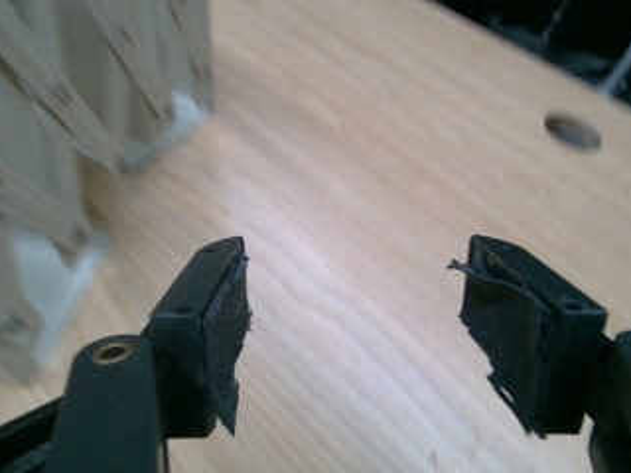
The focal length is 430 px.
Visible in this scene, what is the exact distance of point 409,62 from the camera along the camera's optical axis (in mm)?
391

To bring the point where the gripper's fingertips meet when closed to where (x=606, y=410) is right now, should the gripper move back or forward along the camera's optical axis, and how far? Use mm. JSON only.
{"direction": "back", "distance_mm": 46}

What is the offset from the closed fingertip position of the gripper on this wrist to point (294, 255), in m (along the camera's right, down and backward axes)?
(-0.022, 0.004, -0.130)

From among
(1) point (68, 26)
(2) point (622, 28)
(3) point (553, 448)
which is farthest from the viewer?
(2) point (622, 28)

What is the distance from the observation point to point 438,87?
0.37 meters

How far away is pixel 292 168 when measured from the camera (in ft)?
0.93

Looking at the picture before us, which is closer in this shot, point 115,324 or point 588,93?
point 115,324

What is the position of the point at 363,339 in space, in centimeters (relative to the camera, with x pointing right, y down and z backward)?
(2.4, 5.2, -21.5)

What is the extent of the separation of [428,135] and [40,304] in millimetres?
271

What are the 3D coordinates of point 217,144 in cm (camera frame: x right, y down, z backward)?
(-6.5, -6.2, -28.9)

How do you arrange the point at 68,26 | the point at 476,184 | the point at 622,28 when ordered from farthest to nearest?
the point at 622,28 > the point at 476,184 > the point at 68,26

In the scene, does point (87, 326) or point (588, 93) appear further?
point (588, 93)

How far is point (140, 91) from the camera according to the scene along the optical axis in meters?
0.23

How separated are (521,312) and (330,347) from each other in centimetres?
14.2

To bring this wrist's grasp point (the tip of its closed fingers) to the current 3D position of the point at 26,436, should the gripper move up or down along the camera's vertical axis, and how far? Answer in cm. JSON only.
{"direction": "down", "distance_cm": 2.2}

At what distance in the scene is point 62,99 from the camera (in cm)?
17.3

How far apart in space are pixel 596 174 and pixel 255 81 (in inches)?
10.80

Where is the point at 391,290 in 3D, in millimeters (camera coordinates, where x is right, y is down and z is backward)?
(42, 30, -236)

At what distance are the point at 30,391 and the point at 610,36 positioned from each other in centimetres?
232.4

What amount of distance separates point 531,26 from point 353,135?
6.980 ft

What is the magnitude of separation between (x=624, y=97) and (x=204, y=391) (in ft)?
7.08

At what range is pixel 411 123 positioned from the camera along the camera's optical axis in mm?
333

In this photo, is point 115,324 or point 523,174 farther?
point 523,174

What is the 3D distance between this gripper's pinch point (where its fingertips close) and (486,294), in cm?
3.4

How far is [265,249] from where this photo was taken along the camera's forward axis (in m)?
0.24

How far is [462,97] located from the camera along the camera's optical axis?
1.198 ft

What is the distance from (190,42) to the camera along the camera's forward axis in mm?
253
